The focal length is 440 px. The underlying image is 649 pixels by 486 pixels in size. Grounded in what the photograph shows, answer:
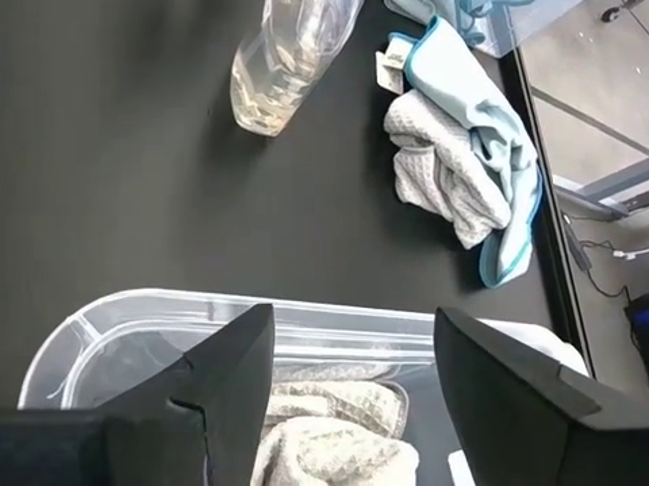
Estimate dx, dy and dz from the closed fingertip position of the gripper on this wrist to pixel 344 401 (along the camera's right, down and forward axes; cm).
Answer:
(0.2, 7.2, 14.0)

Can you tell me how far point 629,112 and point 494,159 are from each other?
3.434m

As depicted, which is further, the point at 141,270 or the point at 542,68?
the point at 542,68

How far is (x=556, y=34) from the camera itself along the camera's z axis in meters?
2.924

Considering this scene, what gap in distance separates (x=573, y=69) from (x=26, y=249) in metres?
3.383

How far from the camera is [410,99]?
0.429m

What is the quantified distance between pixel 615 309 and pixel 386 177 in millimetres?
2222

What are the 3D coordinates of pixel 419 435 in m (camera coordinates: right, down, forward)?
(0.076, 0.153, 0.347)

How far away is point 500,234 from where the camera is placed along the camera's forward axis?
43.7 centimetres

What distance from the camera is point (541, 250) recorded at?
1.700ft

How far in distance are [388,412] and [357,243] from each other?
0.156 meters

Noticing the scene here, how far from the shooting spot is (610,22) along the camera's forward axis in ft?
11.533

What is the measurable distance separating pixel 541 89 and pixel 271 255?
271.9 cm

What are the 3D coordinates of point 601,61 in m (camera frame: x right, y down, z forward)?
(1.986, -1.306, 3.149)

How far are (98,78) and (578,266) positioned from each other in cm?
226.4

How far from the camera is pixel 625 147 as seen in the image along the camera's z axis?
111.95 inches

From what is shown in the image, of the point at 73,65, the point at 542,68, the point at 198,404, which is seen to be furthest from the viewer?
the point at 542,68

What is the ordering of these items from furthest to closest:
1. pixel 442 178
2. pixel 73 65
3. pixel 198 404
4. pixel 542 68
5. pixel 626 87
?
pixel 626 87
pixel 542 68
pixel 442 178
pixel 73 65
pixel 198 404

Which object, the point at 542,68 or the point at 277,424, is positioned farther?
the point at 542,68

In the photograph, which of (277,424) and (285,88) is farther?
(285,88)

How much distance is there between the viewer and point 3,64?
0.920ft

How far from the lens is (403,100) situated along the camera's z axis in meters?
0.429

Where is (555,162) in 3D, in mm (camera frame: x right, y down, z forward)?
(1224, -427, 2333)

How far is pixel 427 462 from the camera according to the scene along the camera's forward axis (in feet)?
1.122

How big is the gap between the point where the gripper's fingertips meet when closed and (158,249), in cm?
21.9

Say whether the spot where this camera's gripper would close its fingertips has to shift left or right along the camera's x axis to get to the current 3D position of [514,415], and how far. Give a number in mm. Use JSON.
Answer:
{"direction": "right", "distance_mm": 21}

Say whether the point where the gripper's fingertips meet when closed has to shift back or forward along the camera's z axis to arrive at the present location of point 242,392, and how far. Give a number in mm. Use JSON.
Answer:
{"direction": "back", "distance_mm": 33}
